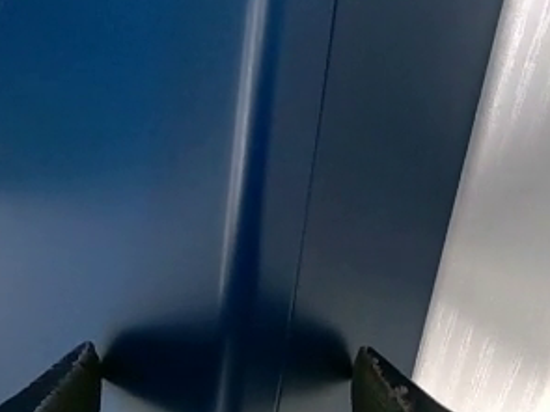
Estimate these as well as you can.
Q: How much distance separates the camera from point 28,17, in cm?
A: Looks like 14.1 centimetres.
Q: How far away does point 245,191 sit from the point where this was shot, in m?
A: About 0.109 metres.
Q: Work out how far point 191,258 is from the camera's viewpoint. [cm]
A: Maybe 11.8 centimetres.
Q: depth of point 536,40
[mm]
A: Estimated at 142 millimetres.
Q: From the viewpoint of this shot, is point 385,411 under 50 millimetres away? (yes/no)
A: No.
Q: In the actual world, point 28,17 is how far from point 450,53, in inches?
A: It's about 3.1 inches.
